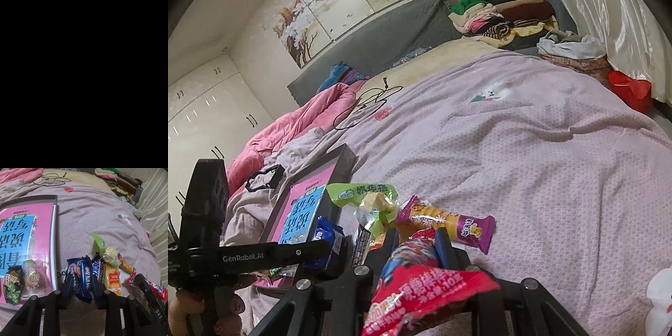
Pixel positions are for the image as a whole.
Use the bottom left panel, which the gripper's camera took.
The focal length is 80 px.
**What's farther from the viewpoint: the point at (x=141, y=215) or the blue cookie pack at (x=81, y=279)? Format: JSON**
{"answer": "point at (x=141, y=215)"}

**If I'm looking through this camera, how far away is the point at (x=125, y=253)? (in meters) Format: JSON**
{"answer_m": 0.216}

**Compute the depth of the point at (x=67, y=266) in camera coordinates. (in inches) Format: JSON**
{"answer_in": 6.1}

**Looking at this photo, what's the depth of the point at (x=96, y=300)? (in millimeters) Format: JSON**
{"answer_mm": 70}

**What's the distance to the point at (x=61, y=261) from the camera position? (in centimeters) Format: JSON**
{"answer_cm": 15.5}

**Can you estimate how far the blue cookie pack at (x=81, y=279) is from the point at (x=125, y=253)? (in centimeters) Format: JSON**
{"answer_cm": 17.2}

